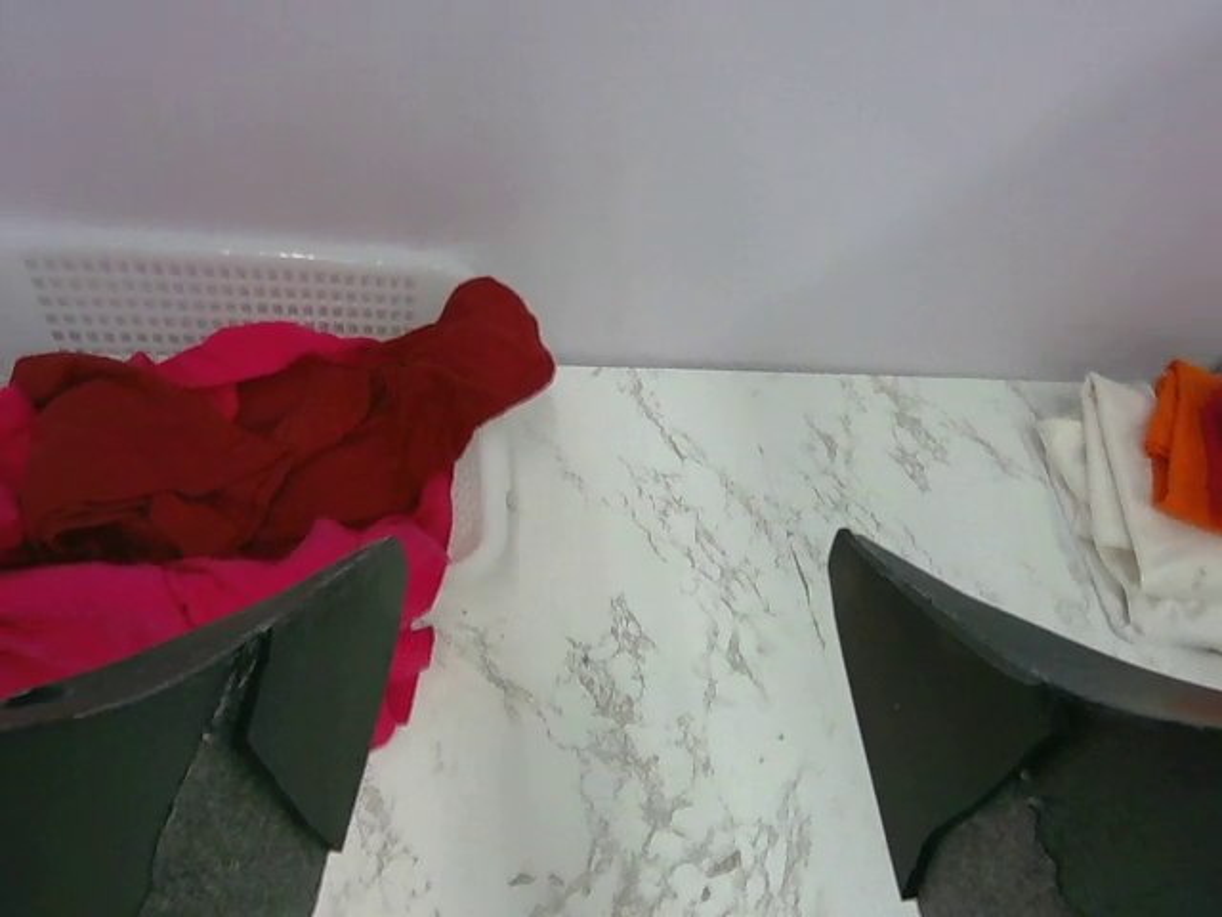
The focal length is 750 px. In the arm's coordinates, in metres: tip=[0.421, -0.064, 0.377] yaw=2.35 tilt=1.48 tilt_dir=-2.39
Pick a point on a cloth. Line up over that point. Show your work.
Cloth: pixel (146, 469)
Where the gripper would land: (473, 830)
Offset right in the image ≈ -0.218 m
Offset up in the image ≈ 0.178 m
Image right, in the arm's axes = (cos(yaw), sin(yaw)) = (cos(2.35), sin(2.35)) = (-0.703, 0.711)
Image up, in the arm's axes = (-sin(yaw), cos(yaw)) = (-0.711, -0.703)
Move = offset right · image right + offset up · image up = -0.218 · (-0.703, 0.711) + 0.178 · (-0.711, -0.703) = (0.027, -0.280) m
Target = tip + move = (0.421, -0.064) + (0.027, -0.280) = (0.448, -0.344) m
Length of the move = √(0.027² + (-0.280)²) = 0.281 m
Already lined up (within 0.02 m)? 0.281 ≥ 0.02, so no
